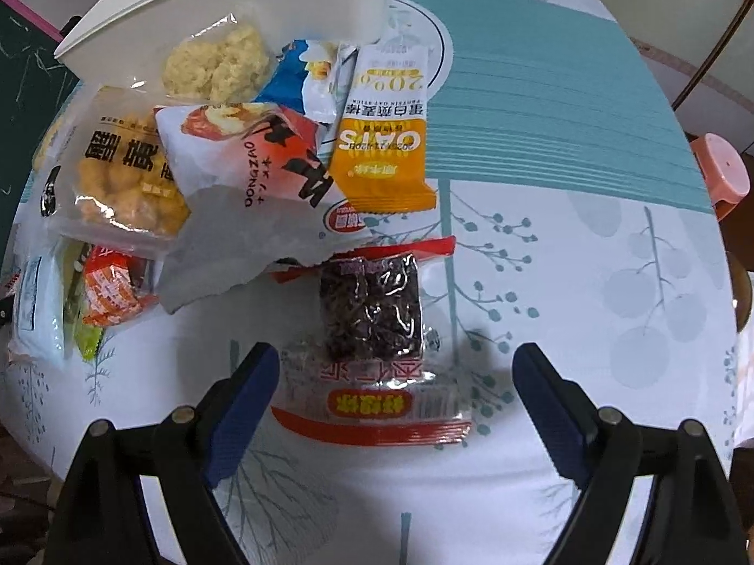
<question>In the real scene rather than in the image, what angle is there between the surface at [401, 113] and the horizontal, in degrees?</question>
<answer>7°</answer>
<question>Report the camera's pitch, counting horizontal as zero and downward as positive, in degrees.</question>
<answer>75°</answer>
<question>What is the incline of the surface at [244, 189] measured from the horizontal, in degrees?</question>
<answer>62°</answer>
